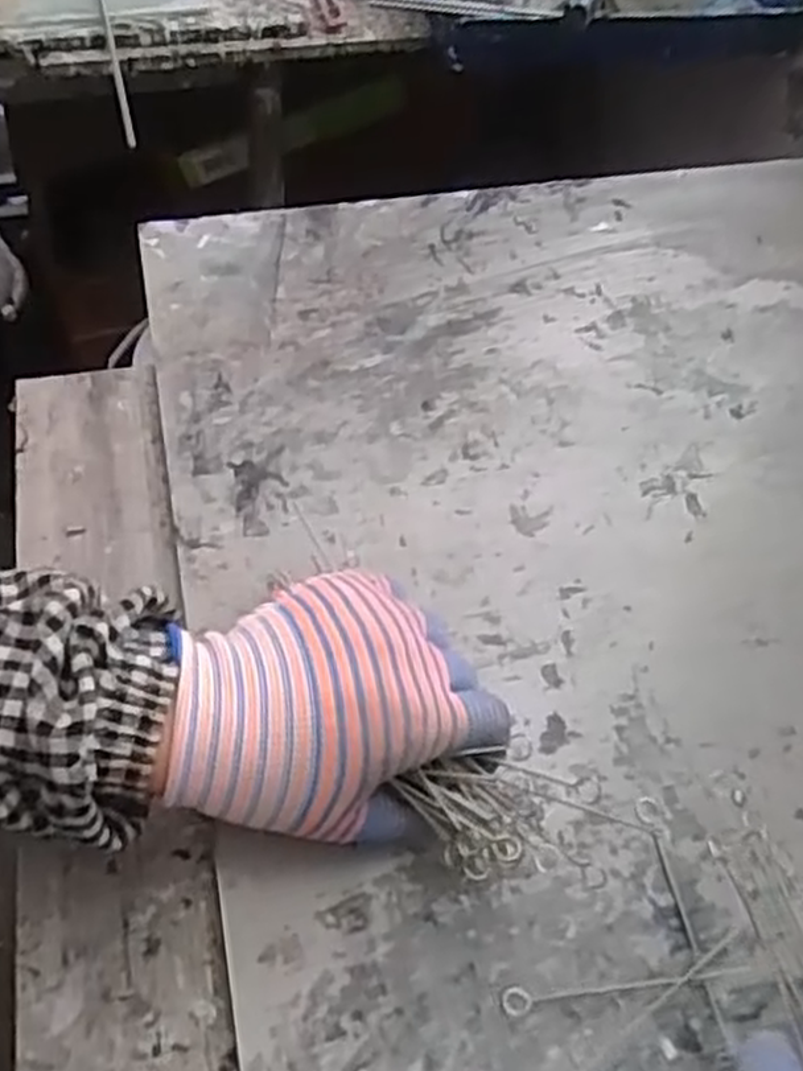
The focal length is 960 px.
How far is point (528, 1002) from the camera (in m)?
0.371
